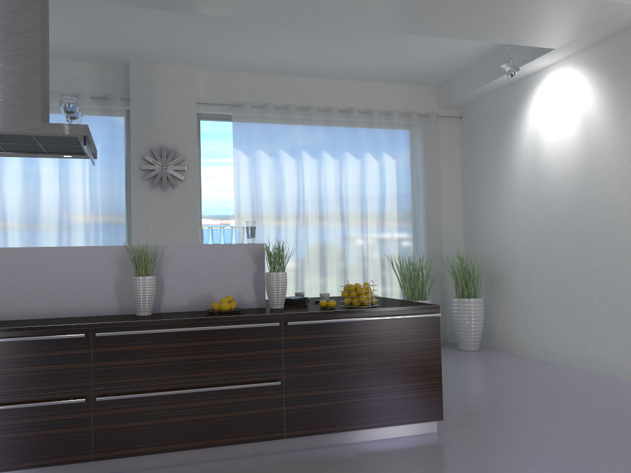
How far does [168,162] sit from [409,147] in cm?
315

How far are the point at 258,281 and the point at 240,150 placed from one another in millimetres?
3338

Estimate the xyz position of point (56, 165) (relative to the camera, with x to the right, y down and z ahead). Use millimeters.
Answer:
(-2863, -782, 6301)

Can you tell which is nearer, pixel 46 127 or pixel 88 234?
pixel 46 127

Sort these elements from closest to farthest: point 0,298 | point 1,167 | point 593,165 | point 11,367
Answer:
point 11,367
point 0,298
point 593,165
point 1,167

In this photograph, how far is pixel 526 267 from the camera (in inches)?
261

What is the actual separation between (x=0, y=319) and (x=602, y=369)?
519cm

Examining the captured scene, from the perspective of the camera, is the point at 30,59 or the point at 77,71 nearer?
the point at 30,59

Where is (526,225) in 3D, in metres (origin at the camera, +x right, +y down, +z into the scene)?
(2.43, -0.12, 6.61)

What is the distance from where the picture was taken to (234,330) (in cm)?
343

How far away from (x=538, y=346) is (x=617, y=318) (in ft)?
3.95

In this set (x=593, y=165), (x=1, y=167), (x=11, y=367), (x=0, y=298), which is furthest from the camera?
(x=1, y=167)

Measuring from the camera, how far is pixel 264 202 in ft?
23.1

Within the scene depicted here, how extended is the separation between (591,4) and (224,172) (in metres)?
4.29

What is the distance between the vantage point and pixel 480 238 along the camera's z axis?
749cm

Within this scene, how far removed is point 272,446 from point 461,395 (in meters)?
2.00

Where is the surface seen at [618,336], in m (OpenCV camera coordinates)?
(2.82, 0.93, 5.37)

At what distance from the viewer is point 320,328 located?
3591 millimetres

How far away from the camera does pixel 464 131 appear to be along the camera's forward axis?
7818 millimetres

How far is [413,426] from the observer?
3812 mm

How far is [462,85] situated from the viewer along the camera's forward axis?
730 cm

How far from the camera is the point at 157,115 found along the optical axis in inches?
260

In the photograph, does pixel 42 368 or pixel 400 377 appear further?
pixel 400 377
